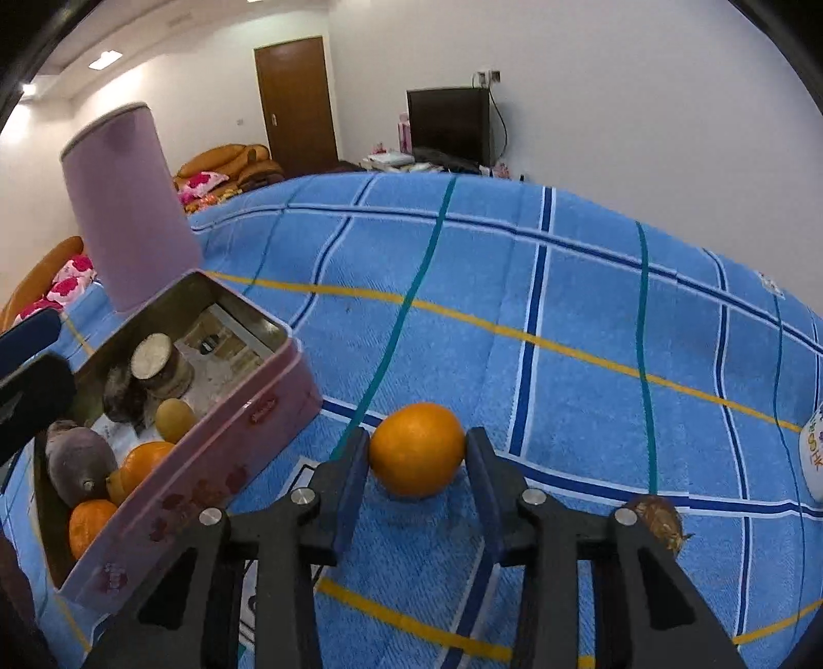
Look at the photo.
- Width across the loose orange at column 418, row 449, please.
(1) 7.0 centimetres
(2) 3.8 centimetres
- 2
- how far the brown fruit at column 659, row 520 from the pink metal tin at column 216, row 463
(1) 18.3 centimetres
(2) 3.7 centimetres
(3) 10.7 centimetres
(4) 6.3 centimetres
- 1
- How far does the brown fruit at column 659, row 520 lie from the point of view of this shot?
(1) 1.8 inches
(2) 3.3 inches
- 2
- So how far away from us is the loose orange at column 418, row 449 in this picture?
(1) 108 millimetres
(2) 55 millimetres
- 1
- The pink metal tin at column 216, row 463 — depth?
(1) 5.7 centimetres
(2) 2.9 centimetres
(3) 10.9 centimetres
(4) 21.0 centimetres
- 3
